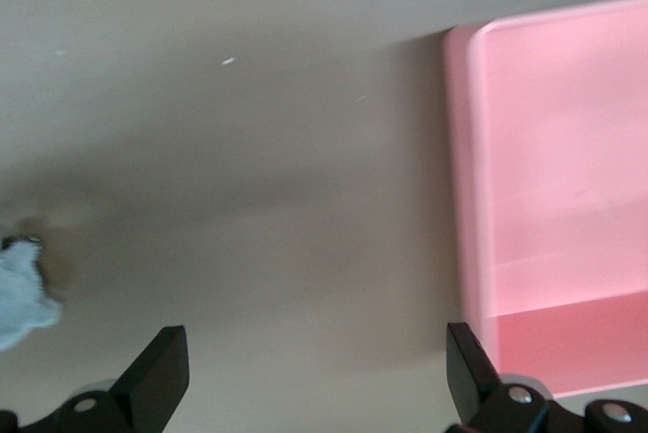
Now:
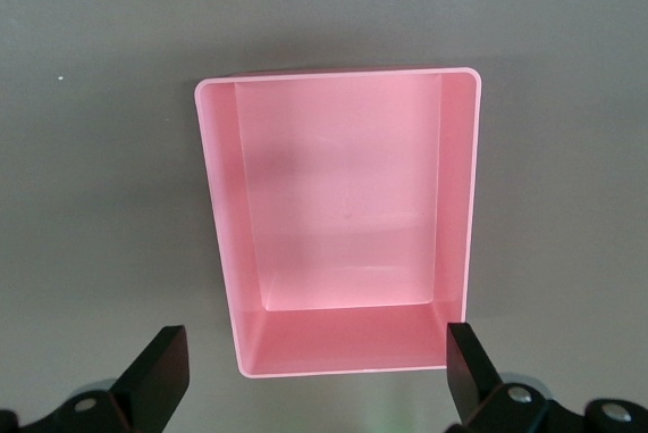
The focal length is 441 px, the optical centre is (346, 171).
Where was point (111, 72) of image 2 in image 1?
[298, 42]
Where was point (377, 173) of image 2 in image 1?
[621, 134]
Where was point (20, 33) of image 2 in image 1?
[183, 5]
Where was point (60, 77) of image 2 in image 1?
[230, 60]
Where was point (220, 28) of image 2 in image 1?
out of view
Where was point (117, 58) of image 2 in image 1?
[305, 23]
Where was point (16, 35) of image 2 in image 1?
[177, 9]
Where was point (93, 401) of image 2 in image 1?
on the gripper
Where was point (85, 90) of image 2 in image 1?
[264, 70]
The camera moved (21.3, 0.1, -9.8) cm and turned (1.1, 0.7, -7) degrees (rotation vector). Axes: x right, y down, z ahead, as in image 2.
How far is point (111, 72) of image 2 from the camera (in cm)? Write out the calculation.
Match in image 1: (298, 42)
Lens distortion: small
Corrected for the turn = (298, 42) rotated by (-1.1, -0.7, 7) degrees = (308, 46)
Parallax in x = 308 − 111 = 197 px
Pixels from centre = 308 − 346 = -38 px
Depth = (focal length × move right − pixels from centre × move ahead) ÷ parallax = (441 × 21.3 − (-38) × (-9.8)) ÷ 197 = (9393.3 − 372.4) ÷ 197 = 9020.9 ÷ 197 = 45.8 cm
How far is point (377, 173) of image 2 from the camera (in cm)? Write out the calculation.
Match in image 1: (621, 134)
Lens distortion: small
Corrected for the turn = (621, 134) rotated by (-1.1, -0.7, 7) degrees = (615, 176)
Parallax in x = 615 − 377 = 238 px
Pixels from centre = 615 − 346 = 269 px
Depth = (focal length × move right − pixels from centre × move ahead) ÷ parallax = (441 × 21.3 − 269 × (-9.8)) ÷ 238 = (9393.3 − (-2636.2)) ÷ 238 = 12029.5 ÷ 238 = 50.5 cm
